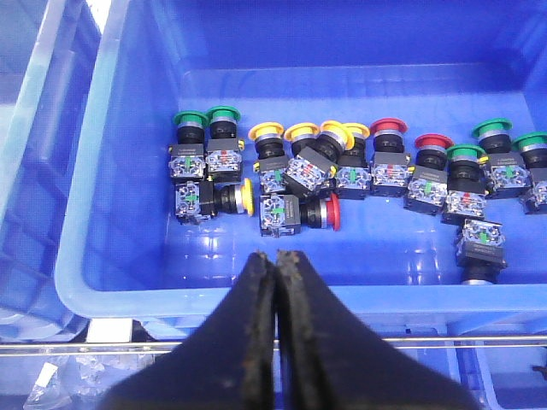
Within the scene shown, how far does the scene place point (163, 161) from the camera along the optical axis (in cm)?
41.7

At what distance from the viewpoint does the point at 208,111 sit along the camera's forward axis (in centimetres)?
44.5

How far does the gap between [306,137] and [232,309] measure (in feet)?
1.158

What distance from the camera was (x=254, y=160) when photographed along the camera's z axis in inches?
17.73

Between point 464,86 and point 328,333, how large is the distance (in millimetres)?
490

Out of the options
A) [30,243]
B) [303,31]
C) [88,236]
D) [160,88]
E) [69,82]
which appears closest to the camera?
[88,236]

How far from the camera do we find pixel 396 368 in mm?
63

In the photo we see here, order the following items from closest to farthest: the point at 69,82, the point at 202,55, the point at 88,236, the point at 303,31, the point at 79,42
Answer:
the point at 88,236 → the point at 69,82 → the point at 79,42 → the point at 303,31 → the point at 202,55

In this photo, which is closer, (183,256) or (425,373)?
(425,373)

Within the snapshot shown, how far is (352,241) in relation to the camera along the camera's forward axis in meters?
0.415

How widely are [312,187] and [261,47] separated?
0.192m

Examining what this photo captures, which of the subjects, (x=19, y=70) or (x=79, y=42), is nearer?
(x=79, y=42)

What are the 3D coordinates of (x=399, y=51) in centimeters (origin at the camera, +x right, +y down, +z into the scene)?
(14.5, -15.6, 48.8)

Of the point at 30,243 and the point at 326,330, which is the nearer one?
the point at 326,330

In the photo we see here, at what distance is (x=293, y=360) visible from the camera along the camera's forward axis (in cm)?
8.6

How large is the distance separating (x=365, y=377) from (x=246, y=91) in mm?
457

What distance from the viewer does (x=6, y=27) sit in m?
0.443

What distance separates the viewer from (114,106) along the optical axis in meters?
0.304

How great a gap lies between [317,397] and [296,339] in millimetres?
19

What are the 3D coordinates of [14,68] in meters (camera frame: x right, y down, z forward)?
(-0.305, -0.138, 0.498)

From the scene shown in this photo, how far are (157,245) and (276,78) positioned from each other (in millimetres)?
243

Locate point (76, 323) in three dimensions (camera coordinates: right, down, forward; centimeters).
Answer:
(-17.3, 12.0, 37.1)

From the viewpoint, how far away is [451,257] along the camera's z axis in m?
0.402
